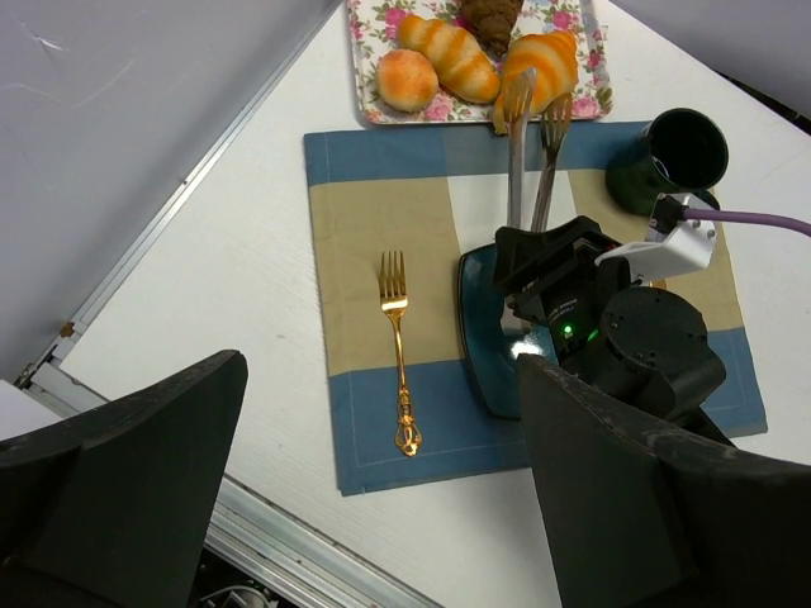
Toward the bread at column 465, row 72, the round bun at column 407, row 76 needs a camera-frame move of 6 centimeters to the right, 1 centimeter up and 2 centimeters forward.
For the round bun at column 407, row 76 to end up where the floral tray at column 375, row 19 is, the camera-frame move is 3 centimeters to the left, 9 centimeters up and 5 centimeters forward.
